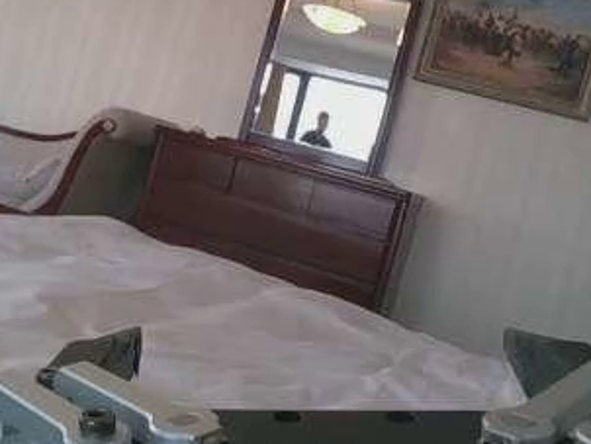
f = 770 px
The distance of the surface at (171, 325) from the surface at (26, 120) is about 3.25 m.
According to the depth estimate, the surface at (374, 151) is 3.47 m from the camera.
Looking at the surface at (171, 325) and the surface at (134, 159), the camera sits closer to the surface at (171, 325).
